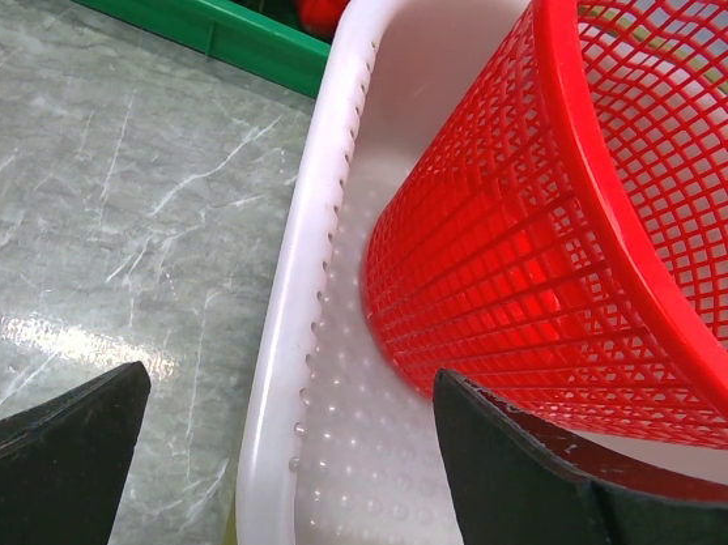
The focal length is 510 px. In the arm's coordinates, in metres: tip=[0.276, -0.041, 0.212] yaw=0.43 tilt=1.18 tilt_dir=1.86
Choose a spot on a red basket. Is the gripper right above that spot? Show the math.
Red basket: at (546, 258)
Where the gripper would land: (268, 387)
Offset right in the picture ≈ 0.082 m
Offset up in the picture ≈ 0.043 m
Picture right, in the arm's axes = (cos(yaw), sin(yaw)) = (cos(0.43), sin(0.43)) = (0.909, 0.417)
Picture up, in the arm's axes = (-sin(yaw), cos(yaw)) = (-0.417, 0.909)
Move = offset right × picture right + offset up × picture up = 0.082 × (0.909, 0.417) + 0.043 × (-0.417, 0.909) = (0.057, 0.073) m
New position = tip + move = (0.276, -0.041) + (0.057, 0.073) = (0.333, 0.032) m
Length of the move = √(0.057² + 0.073²) = 0.093 m
Lined up (within 0.02 m)? 0.093 ≥ 0.02, so no
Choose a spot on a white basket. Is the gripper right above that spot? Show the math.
White basket: at (349, 539)
Where the gripper would land: (268, 387)
Offset right in the picture ≈ 0.094 m
Offset up in the picture ≈ -0.071 m
Picture right, in the arm's axes = (cos(yaw), sin(yaw)) = (cos(0.43), sin(0.43)) = (0.909, 0.417)
Picture up, in the arm's axes = (-sin(yaw), cos(yaw)) = (-0.417, 0.909)
Move = offset right × picture right + offset up × picture up = 0.094 × (0.909, 0.417) + (-0.071) × (-0.417, 0.909) = (0.115, -0.025) m
New position = tip + move = (0.276, -0.041) + (0.115, -0.025) = (0.391, -0.066) m
Length of the move = √(0.115² + (-0.025)²) = 0.118 m
Lined up (within 0.02 m)? 0.118 ≥ 0.02, so no
